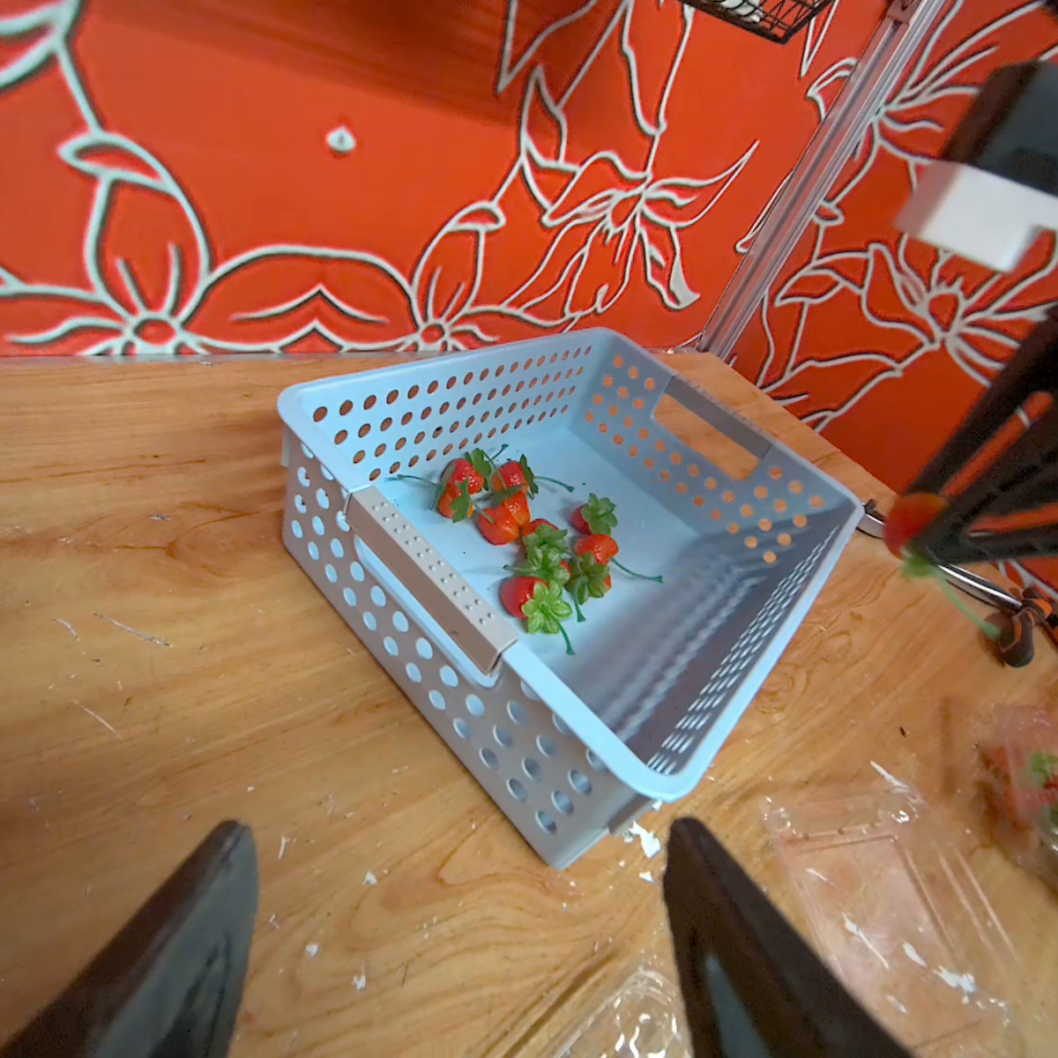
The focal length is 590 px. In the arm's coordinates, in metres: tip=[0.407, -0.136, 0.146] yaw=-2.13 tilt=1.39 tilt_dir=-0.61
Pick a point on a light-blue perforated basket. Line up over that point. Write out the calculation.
Light-blue perforated basket: pixel (520, 732)
Spot straight below the gripper: below the image
Offset right in the image ≈ 0.045 m
Offset up in the image ≈ 0.077 m
Image right, in the arm's axes = (cos(yaw), sin(yaw)) = (cos(-2.13), sin(-2.13)) = (-0.531, -0.848)
Image up, in the arm's axes = (-sin(yaw), cos(yaw)) = (0.848, -0.531)
Move = offset right · image right + offset up · image up = 0.045 · (-0.531, -0.848) + 0.077 · (0.848, -0.531) = (0.041, -0.079) m
Goal = tip + move = (0.407, -0.136) + (0.041, -0.079) = (0.448, -0.215) m
Length of the move = √(0.041² + (-0.079)²) = 0.089 m
Lined up before moving (within 0.02 m)? 0.089 ≥ 0.02, so no
